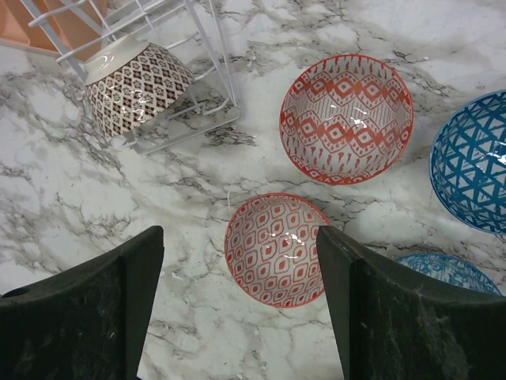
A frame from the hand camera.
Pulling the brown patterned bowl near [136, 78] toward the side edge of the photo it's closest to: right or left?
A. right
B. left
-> B
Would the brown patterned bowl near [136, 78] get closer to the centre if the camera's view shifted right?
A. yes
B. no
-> B
